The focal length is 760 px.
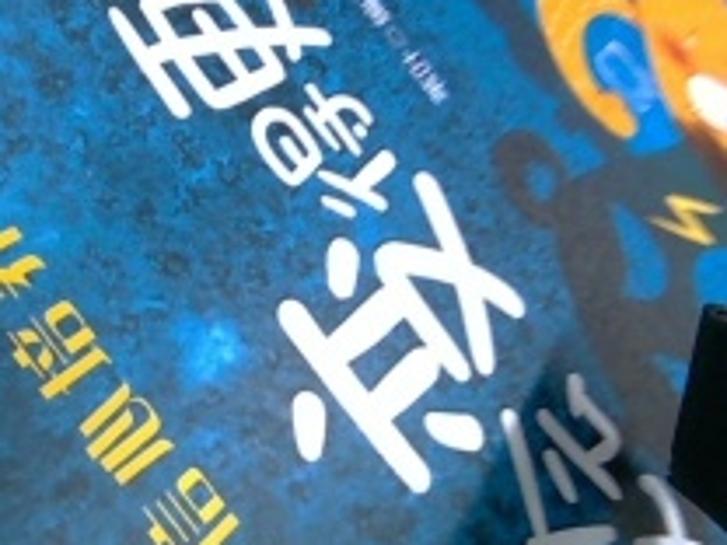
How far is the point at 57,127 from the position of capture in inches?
2.98

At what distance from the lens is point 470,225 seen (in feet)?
0.346

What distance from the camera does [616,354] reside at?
0.364 ft

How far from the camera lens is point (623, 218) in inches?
5.18

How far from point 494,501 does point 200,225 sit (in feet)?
0.149

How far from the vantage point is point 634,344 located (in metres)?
0.114

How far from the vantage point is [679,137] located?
0.161 metres

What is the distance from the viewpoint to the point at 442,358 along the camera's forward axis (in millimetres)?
93

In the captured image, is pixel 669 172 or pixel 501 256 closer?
pixel 501 256

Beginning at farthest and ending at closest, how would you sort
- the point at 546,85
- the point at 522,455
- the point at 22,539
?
1. the point at 546,85
2. the point at 522,455
3. the point at 22,539

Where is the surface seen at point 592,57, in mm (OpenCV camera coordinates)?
(43, -41, 155)

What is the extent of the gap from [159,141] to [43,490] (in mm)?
40

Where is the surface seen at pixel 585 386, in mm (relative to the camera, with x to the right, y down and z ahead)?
(28, 15, 105)

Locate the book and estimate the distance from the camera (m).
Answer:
(75, 260), 0.071 m

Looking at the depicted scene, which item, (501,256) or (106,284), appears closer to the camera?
(106,284)

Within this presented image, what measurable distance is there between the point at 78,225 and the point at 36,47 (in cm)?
2.2

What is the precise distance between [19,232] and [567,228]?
0.080m

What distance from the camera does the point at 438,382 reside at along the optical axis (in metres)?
0.091
